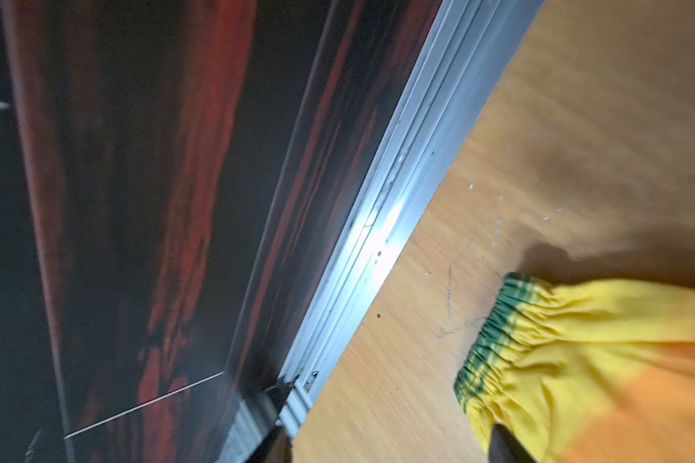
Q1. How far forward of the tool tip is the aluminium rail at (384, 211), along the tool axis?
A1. Roughly 0.152 m.

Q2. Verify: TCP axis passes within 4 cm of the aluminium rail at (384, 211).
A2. Yes.

